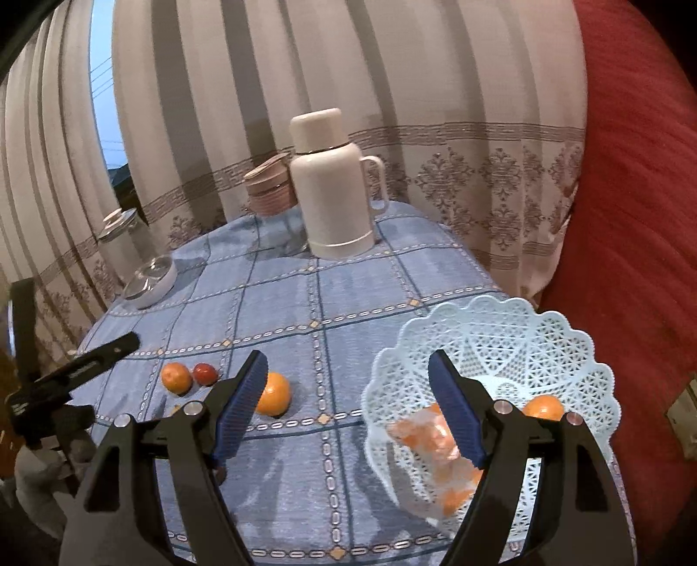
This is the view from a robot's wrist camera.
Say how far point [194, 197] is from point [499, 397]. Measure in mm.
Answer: around 736 millimeters
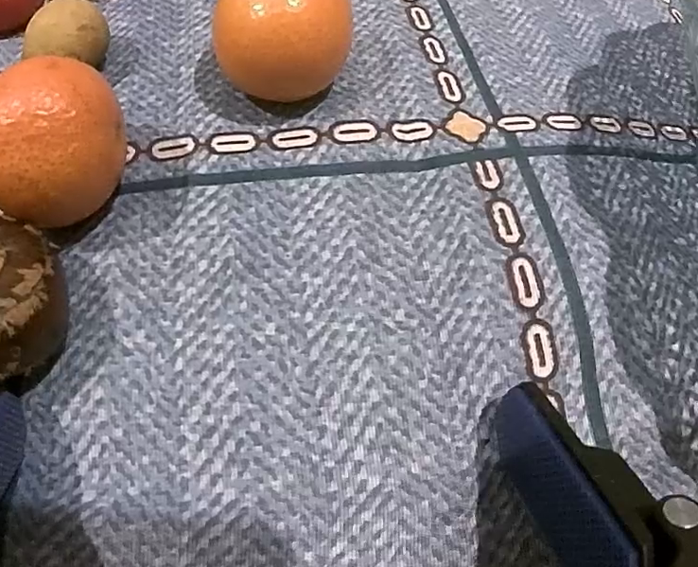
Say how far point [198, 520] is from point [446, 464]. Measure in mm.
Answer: around 48 millimeters
